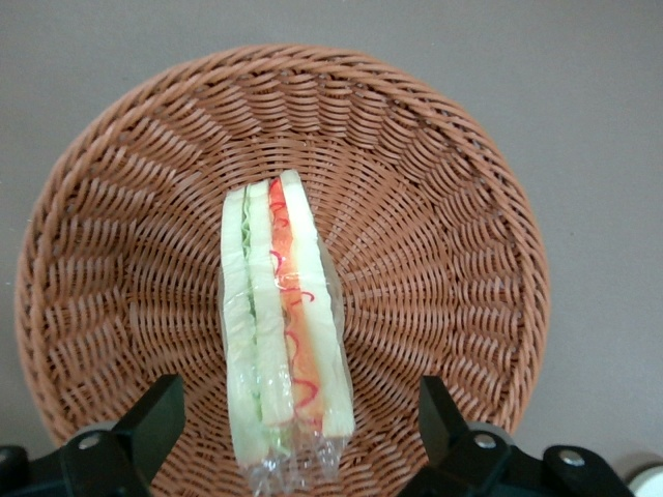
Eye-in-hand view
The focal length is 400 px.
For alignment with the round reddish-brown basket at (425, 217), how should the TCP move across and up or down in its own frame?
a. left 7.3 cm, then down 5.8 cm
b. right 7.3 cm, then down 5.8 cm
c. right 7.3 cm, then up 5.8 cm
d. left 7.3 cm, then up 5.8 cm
c.
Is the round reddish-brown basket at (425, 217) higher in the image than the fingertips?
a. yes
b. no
a.
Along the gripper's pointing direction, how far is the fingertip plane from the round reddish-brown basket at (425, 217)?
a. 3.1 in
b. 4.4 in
b.
